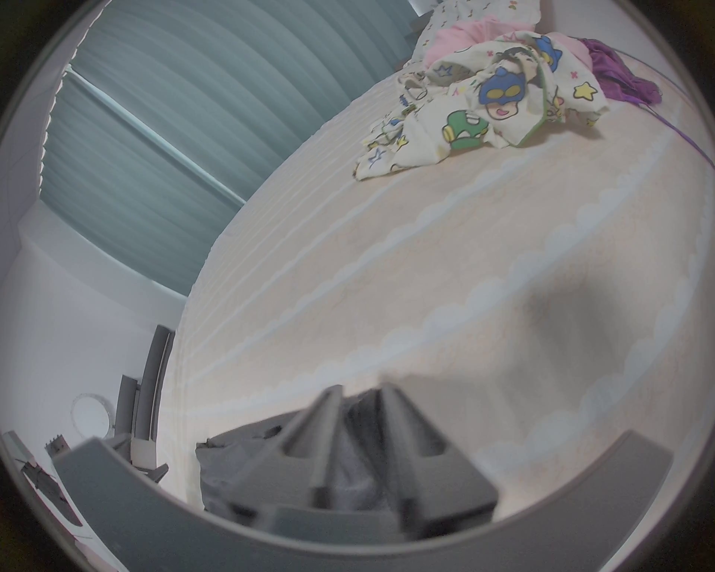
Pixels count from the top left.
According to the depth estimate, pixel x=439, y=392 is 8.8 centimeters from the camera.
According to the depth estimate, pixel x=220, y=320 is 33.7 centimeters from the camera.
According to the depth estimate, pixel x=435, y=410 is 8.4 centimeters from the camera.
